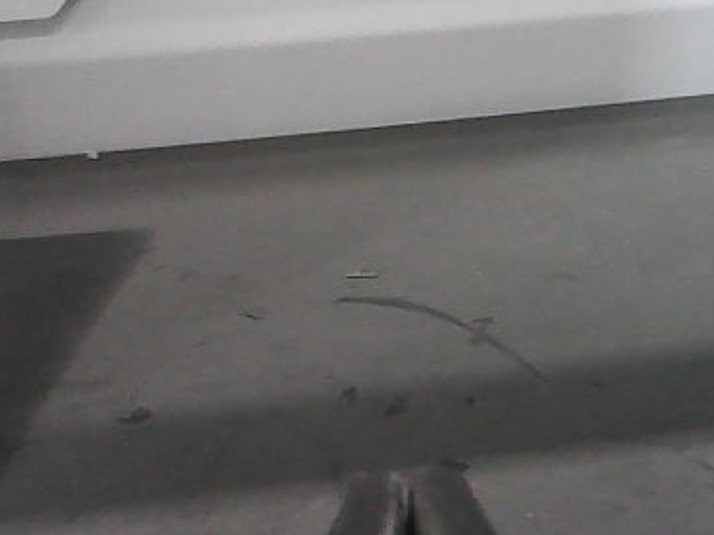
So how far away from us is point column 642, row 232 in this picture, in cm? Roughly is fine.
Looks like 65cm.
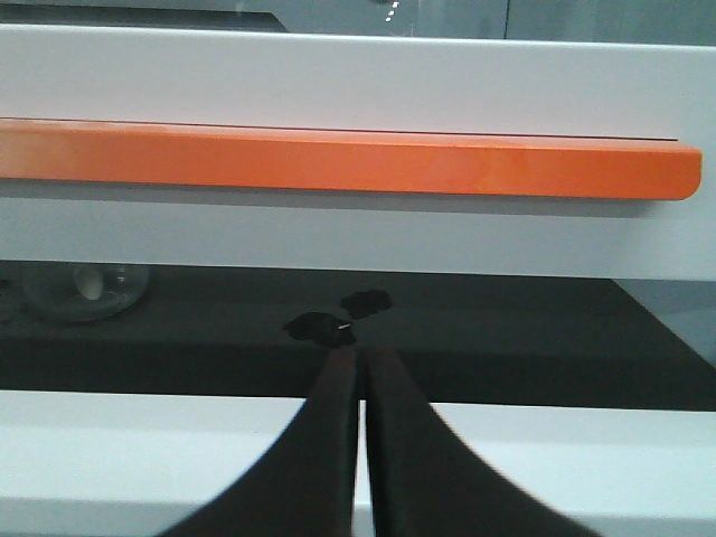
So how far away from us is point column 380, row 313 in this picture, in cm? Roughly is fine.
Looks like 42cm.
